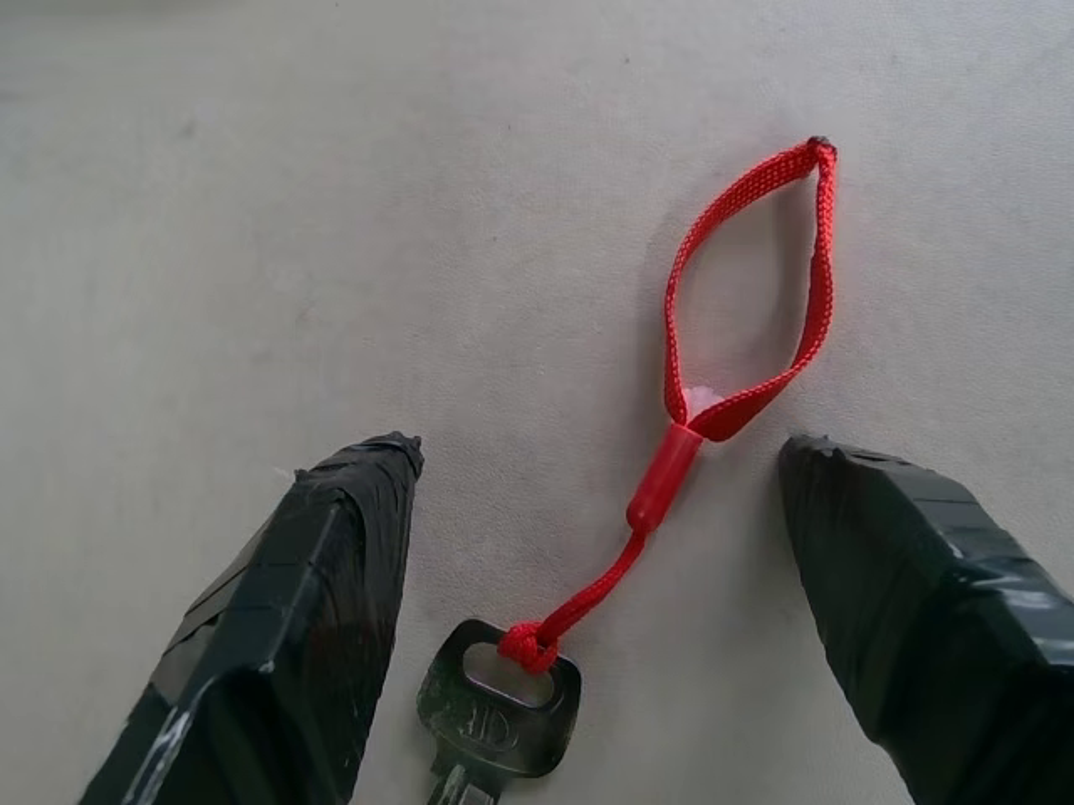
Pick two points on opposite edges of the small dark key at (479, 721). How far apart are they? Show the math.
True span ≈ 2.3 cm
Edges: (419, 697), (562, 755)
Apparent span = √((562 - 419)² + (755 - 697)²) = 154 px
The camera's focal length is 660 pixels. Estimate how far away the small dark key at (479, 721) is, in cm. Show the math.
Depth = focal length · true span / apparent span = 660 · 2.3 / 154 = 9.9 cm
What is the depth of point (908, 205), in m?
0.106
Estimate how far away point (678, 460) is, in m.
0.098
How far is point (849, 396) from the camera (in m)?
0.102
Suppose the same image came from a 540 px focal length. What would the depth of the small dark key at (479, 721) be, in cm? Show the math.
Depth = focal length · true span / apparent span = 540 · 2.3 / 154 = 8.1 cm
